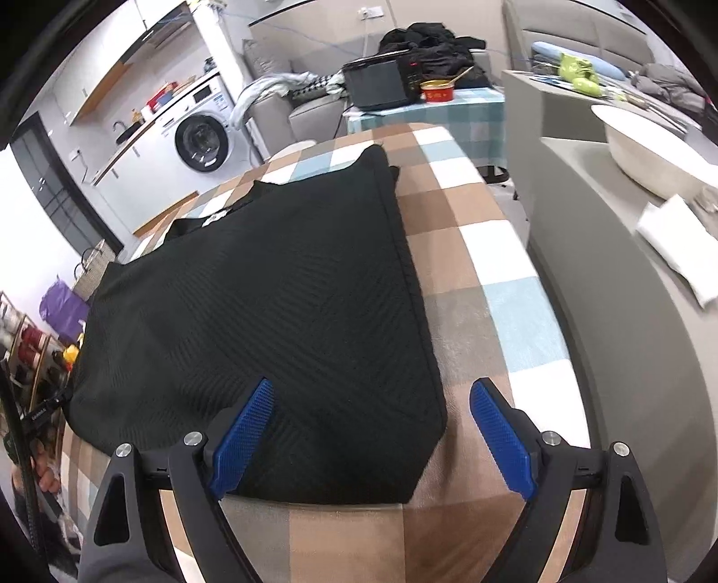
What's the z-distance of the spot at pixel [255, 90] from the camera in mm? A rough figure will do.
1172 millimeters.
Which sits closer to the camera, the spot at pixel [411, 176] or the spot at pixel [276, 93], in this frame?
The spot at pixel [411, 176].
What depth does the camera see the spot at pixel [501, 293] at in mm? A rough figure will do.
177 millimeters.
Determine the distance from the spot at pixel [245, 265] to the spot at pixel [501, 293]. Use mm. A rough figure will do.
227 millimeters.
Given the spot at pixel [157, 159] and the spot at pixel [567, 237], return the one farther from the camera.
The spot at pixel [157, 159].
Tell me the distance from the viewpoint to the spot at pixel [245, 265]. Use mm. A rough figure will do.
246 millimeters.
